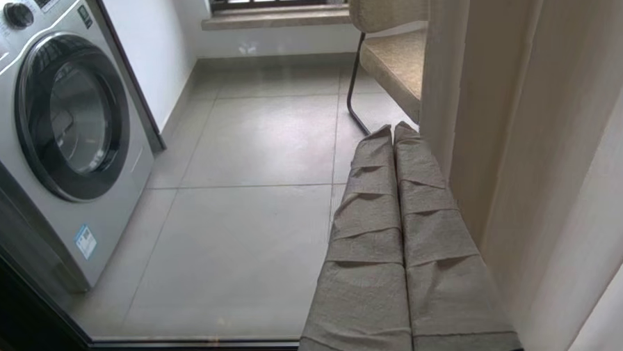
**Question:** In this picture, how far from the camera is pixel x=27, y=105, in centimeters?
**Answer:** 115.1

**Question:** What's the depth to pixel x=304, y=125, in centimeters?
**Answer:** 188.8

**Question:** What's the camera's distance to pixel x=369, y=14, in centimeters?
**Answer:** 158.3

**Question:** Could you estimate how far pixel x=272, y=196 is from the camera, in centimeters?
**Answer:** 165.1

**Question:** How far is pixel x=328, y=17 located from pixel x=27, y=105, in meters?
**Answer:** 1.286

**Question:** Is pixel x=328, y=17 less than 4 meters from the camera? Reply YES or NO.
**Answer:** YES

